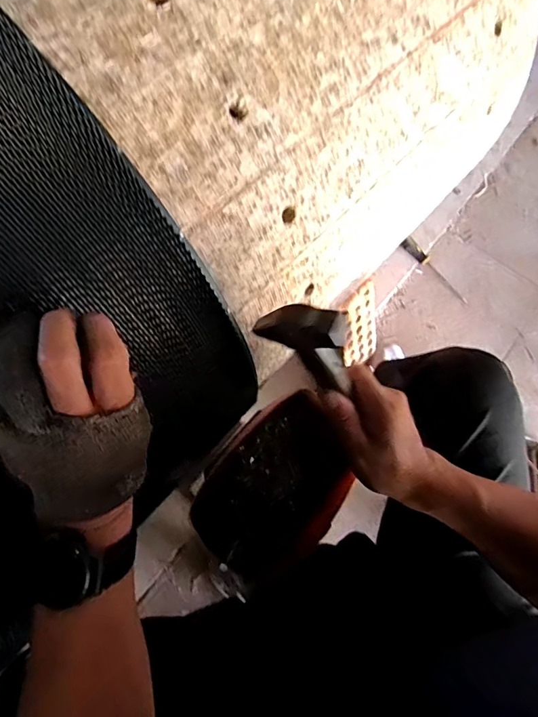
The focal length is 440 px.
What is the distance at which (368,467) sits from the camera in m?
0.384

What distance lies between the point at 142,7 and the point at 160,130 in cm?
8.6

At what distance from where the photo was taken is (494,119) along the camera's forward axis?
23.48 inches

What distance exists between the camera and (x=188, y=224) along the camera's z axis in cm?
33.2

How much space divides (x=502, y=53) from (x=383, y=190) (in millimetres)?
255

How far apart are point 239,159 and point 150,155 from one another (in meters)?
0.073

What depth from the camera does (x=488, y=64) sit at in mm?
510

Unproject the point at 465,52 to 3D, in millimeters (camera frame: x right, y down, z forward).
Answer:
(219, -343, 474)

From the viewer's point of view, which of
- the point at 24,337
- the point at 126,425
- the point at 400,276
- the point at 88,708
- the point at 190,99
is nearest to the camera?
the point at 24,337

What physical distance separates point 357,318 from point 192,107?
58.6 centimetres

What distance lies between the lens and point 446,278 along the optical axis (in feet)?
3.659

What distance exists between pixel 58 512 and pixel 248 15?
15.18 inches

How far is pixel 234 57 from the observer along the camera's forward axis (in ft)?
1.070

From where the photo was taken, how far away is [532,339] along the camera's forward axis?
1.087 meters

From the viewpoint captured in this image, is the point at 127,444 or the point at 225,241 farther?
the point at 225,241

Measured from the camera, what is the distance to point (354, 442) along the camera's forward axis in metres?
0.383

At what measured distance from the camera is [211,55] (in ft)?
1.043

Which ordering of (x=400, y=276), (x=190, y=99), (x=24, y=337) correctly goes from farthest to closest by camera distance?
(x=400, y=276) > (x=190, y=99) > (x=24, y=337)

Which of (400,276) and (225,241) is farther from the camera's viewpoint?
(400,276)

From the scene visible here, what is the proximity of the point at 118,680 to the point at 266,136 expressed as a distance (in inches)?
15.93

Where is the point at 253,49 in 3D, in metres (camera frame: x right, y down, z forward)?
(-0.013, -0.245, 0.333)

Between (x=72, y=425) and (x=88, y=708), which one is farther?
(x=88, y=708)

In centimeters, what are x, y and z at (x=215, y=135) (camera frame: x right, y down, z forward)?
(-4.2, -17.2, 32.7)
